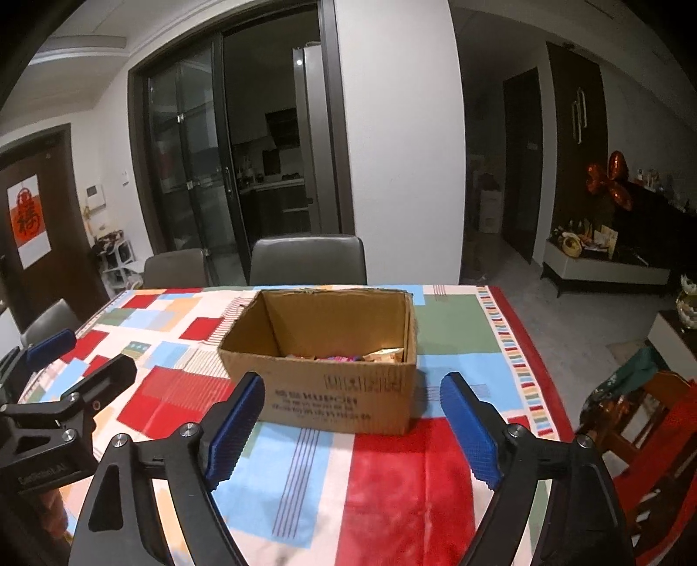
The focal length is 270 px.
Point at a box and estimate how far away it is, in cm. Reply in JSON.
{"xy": [303, 323], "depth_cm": 43.0}
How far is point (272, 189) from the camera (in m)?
3.236
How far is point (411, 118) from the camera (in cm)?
107.1
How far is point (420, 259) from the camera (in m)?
1.469
